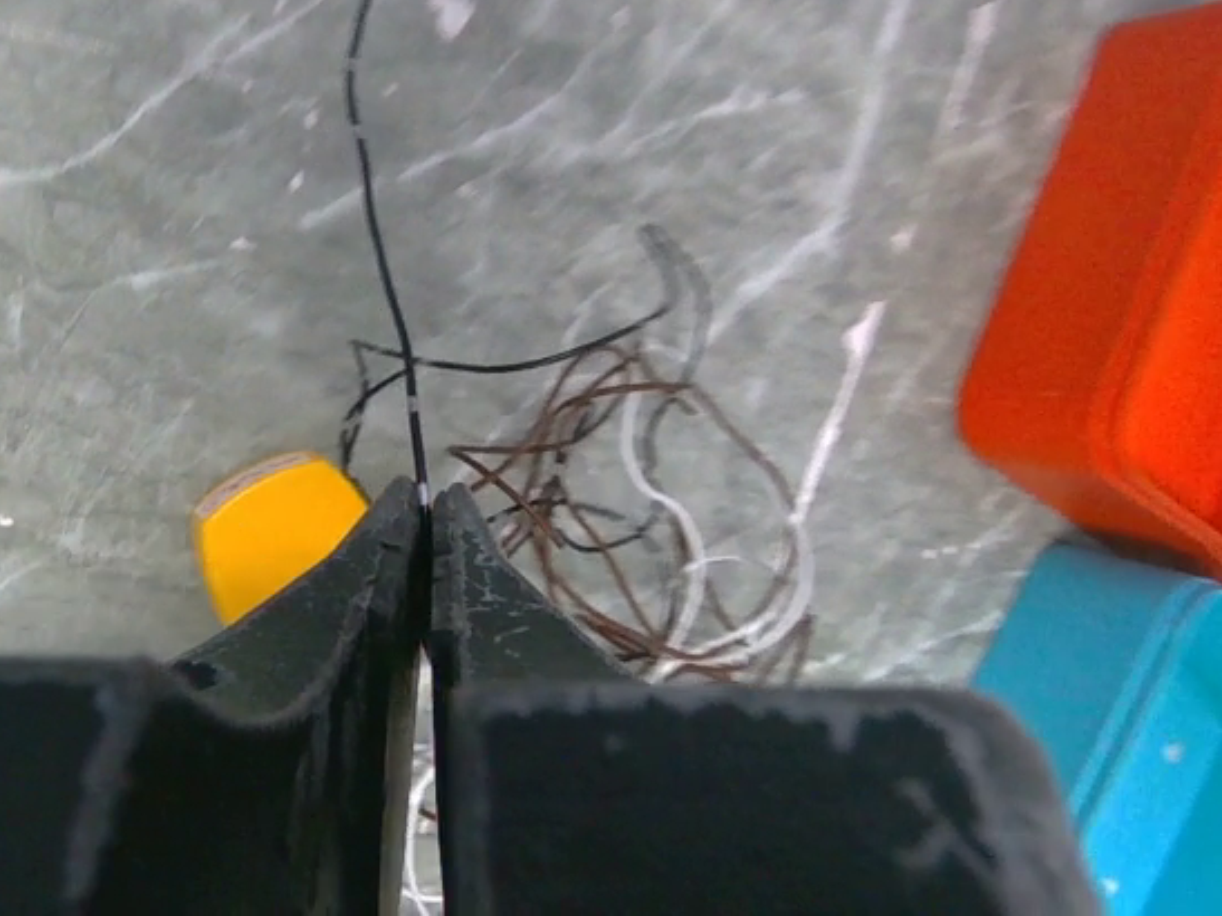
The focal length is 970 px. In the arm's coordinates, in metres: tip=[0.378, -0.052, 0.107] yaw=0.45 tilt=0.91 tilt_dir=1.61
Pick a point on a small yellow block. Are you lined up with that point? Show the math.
Small yellow block: pixel (278, 514)
Going straight down, the gripper lands at: (259, 424)
Gap right in the image: about -0.001 m
Gap up in the image: about -0.018 m
Image right, in the arm's axes = (cos(yaw), sin(yaw)) = (cos(0.45), sin(0.45)) = (0.900, 0.435)
Image up, in the arm's axes = (-sin(yaw), cos(yaw)) = (-0.435, 0.900)
Move = gap right * image right + gap up * image up = -0.001 * (0.900, 0.435) + (-0.018) * (-0.435, 0.900) = (0.007, -0.017) m
New position = tip + move = (0.378, -0.052) + (0.007, -0.017) = (0.385, -0.069) m
Distance to move = sqrt(0.007^2 + (-0.017)^2) = 0.018 m
Lined up (within 0.02 m)? 0.018 < 0.02, so yes
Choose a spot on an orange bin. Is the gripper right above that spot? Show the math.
Orange bin: pixel (1191, 385)
Going straight down, the gripper lands at: (259, 424)
Gap right in the image: about 0.404 m
Gap up in the image: about -0.001 m
Image right, in the arm's axes = (cos(yaw), sin(yaw)) = (cos(0.45), sin(0.45)) = (0.900, 0.435)
Image up, in the arm's axes = (-sin(yaw), cos(yaw)) = (-0.435, 0.900)
Move = gap right * image right + gap up * image up = 0.404 * (0.900, 0.435) + (-0.001) * (-0.435, 0.900) = (0.364, 0.175) m
New position = tip + move = (0.378, -0.052) + (0.364, 0.175) = (0.742, 0.123) m
Distance to move = sqrt(0.364^2 + 0.175^2) = 0.404 m
Lined up (within 0.02 m)? 0.404 >= 0.02, so no
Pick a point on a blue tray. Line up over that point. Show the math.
Blue tray: pixel (1138, 669)
Going straight down, the gripper lands at: (259, 424)
Gap right in the image: about 0.292 m
Gap up in the image: about -0.094 m
Image right, in the arm's axes = (cos(yaw), sin(yaw)) = (cos(0.45), sin(0.45)) = (0.900, 0.435)
Image up, in the arm's axes = (-sin(yaw), cos(yaw)) = (-0.435, 0.900)
Move = gap right * image right + gap up * image up = 0.292 * (0.900, 0.435) + (-0.094) * (-0.435, 0.900) = (0.304, 0.042) m
New position = tip + move = (0.378, -0.052) + (0.304, 0.042) = (0.682, -0.010) m
Distance to move = sqrt(0.304^2 + 0.042^2) = 0.307 m
Lined up already (within 0.02 m)? 0.307 >= 0.02, so no
